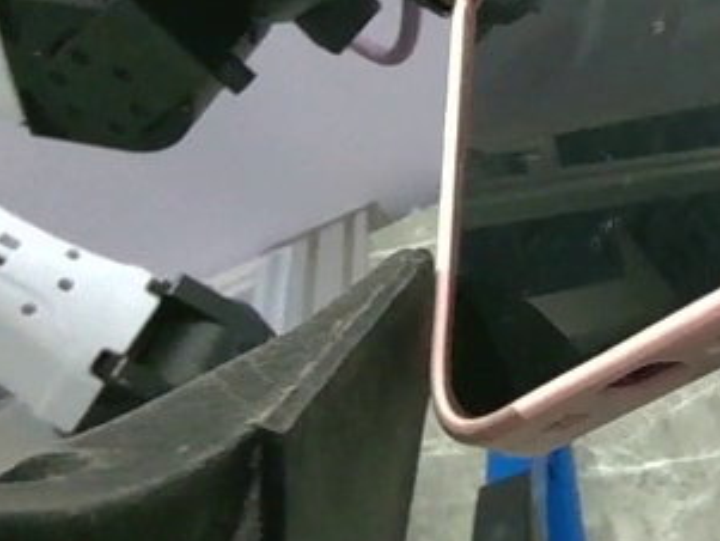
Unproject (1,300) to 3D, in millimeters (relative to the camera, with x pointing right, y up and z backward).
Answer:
(-146, -10, -493)

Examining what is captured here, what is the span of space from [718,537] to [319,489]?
0.392m

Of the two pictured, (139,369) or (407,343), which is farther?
(139,369)

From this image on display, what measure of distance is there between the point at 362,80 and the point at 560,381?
663 millimetres

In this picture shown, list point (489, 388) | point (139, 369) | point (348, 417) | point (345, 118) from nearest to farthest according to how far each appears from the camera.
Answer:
point (348, 417)
point (489, 388)
point (139, 369)
point (345, 118)

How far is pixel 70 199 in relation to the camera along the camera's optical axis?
32.32 inches

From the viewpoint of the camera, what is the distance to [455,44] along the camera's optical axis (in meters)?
0.171

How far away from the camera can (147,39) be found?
0.343m

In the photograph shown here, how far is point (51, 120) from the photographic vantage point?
382mm

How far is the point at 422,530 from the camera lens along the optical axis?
1.790 feet

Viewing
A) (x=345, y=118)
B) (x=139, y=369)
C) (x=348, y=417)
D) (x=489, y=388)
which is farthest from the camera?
(x=345, y=118)

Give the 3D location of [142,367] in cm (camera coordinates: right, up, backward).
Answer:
(-9.0, -4.0, -49.5)

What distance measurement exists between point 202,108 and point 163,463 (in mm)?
298

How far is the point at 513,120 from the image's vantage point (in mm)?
149

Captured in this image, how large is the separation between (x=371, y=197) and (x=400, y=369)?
0.693 meters

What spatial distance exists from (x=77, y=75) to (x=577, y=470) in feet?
0.981

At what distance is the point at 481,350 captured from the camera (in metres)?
0.135

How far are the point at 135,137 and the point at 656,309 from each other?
292 mm

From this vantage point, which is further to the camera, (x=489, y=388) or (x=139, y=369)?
(x=139, y=369)

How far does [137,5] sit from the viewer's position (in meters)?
0.334

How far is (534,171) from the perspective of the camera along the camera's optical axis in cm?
13.9

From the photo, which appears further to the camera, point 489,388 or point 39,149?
point 39,149

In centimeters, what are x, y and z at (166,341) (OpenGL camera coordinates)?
(-8.2, -3.0, -50.5)
